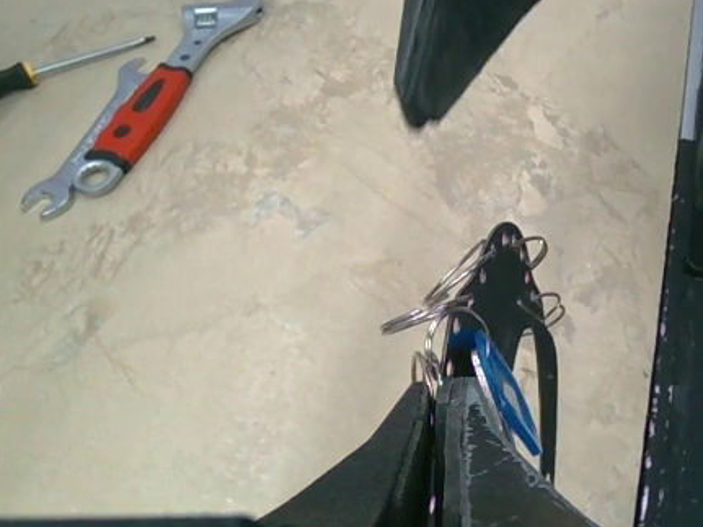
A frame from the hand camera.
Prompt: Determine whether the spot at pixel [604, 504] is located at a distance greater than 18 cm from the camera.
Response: yep

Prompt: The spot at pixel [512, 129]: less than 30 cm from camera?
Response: nope

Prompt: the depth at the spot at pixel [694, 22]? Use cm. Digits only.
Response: 58.1

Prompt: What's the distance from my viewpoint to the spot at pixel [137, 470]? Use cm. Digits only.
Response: 42.0

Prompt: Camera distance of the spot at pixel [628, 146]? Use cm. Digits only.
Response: 51.6

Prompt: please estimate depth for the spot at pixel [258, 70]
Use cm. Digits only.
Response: 61.5

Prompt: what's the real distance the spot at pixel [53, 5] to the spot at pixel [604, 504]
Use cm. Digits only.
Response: 64.3

